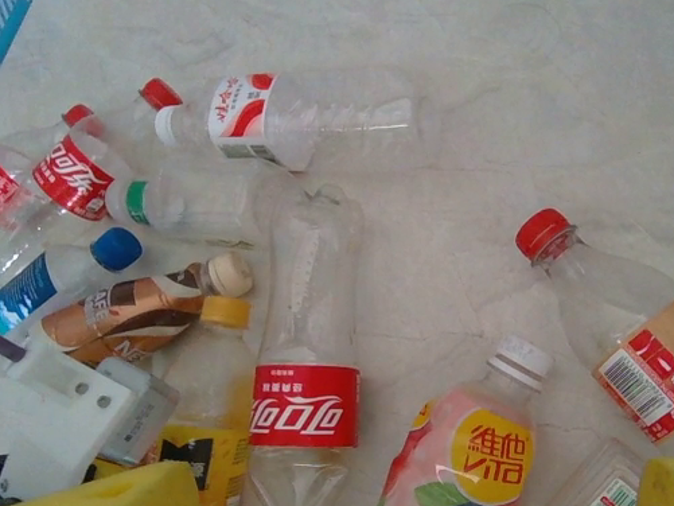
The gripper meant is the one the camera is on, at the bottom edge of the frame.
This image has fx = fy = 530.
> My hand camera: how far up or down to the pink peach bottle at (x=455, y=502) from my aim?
About 5.0in down.
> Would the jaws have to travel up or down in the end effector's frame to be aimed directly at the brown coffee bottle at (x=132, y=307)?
Move down.
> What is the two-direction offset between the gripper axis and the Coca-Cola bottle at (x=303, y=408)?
It's 2.4in left and 4.6in down in the gripper's frame.
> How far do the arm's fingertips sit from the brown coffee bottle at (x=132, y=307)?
It's 13.3in.
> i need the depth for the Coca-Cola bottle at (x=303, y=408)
Somewhere near 11.6in.
